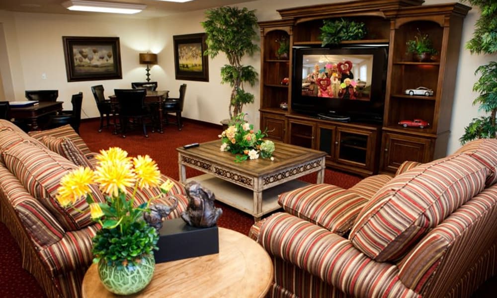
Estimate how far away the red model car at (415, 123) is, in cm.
426.2
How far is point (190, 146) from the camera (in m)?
3.98
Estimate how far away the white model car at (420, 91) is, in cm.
419.9
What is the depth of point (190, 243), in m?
1.61
